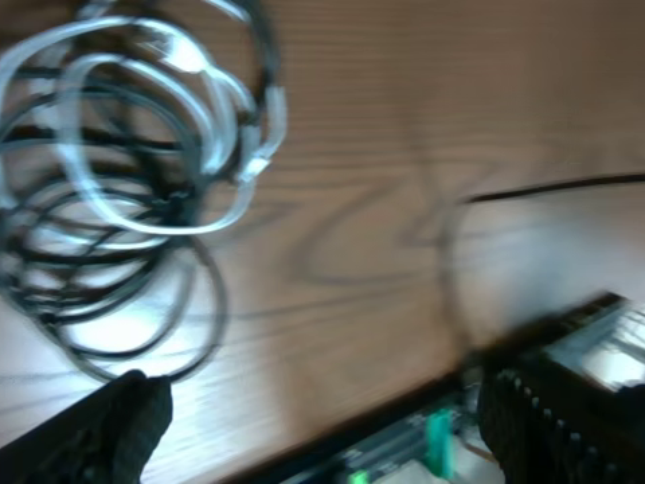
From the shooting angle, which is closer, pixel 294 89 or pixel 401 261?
pixel 294 89

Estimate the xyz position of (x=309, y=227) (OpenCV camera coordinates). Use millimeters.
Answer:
(-8, -9, 286)

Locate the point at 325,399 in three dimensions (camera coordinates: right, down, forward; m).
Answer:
(0.003, 0.126, 0.347)

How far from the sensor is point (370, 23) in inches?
10.22

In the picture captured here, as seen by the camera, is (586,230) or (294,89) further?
(586,230)

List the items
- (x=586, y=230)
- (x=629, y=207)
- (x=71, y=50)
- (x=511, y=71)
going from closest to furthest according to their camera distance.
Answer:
(x=71, y=50) → (x=511, y=71) → (x=586, y=230) → (x=629, y=207)

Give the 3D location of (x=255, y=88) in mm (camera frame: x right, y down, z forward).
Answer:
(-36, -84, 237)

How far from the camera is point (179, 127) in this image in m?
0.22

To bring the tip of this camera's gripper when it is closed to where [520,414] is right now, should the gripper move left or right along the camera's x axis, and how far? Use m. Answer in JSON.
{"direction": "right", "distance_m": 0.039}

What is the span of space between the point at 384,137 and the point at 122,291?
18.7 cm

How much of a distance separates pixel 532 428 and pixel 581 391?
390 millimetres

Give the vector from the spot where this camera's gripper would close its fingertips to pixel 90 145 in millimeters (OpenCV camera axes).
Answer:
(-109, -79, 110)

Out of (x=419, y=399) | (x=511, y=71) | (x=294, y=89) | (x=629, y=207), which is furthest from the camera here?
(x=629, y=207)

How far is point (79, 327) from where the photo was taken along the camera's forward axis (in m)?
0.23

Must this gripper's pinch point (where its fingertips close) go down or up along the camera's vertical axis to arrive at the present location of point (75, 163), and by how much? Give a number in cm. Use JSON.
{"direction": "up", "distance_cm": 6.9}

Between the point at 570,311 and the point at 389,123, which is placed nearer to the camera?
the point at 389,123

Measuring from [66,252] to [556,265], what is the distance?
1.492ft

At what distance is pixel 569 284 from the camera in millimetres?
494

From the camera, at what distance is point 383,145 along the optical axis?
29.4 cm

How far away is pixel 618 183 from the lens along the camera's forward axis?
47.9 centimetres

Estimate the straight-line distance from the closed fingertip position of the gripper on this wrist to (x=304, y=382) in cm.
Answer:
24.4

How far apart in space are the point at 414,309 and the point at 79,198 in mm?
262

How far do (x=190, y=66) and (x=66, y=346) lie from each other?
0.16 meters

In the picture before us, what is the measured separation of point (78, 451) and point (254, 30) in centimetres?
21.4

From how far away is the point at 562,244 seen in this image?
0.46 meters

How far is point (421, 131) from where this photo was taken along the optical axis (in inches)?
12.10

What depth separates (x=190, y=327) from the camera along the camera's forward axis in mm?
264
